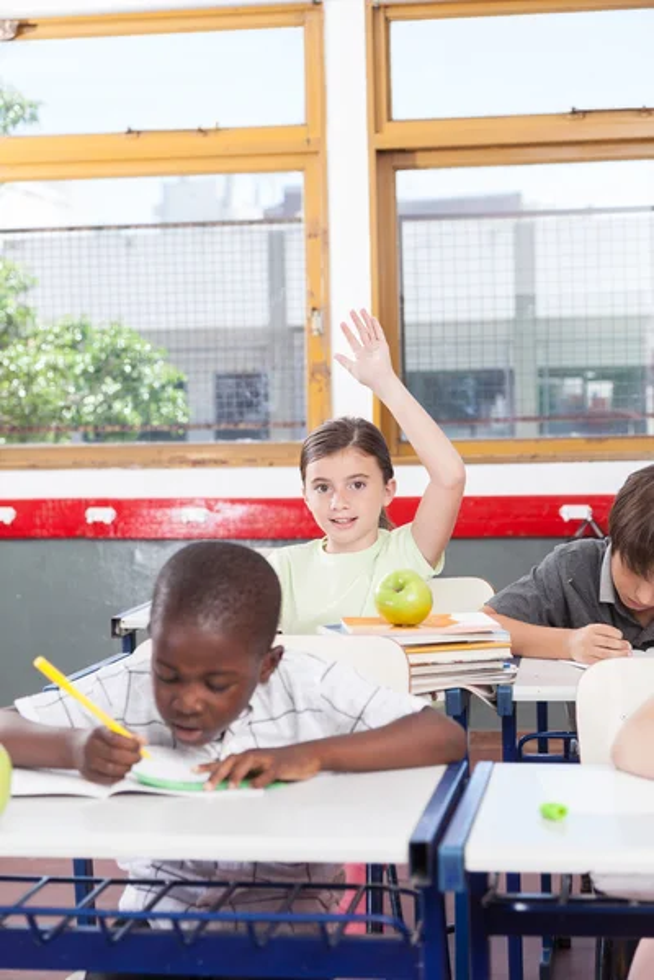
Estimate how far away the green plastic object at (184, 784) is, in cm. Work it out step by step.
Edge pixels: (133, 777), (248, 789)
Real size ≈ 12.2 cm
Apparent size = sqrt((248 - 133)^2 + (789 - 777)^2) = 116 px
Focal length ≈ 1360 px
Distance = focal length * real size / apparent size = 1360 * 12.2 / 116 = 143.0 cm
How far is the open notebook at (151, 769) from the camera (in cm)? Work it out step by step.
Edge pixels: (11, 794), (264, 791)
Real size ≈ 27.0 cm
Apparent size = sqrt((264 - 11)^2 + (794 - 791)^2) = 253 px
Distance = focal length * real size / apparent size = 1360 * 27.0 / 253 = 145.1 cm
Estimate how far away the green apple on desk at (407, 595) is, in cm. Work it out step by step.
Edge pixels: (404, 570), (404, 627)
Real size ≈ 10.5 cm
Apparent size = 627 - 570 = 57 px
Distance = focal length * real size / apparent size = 1360 * 10.5 / 57 = 250.5 cm
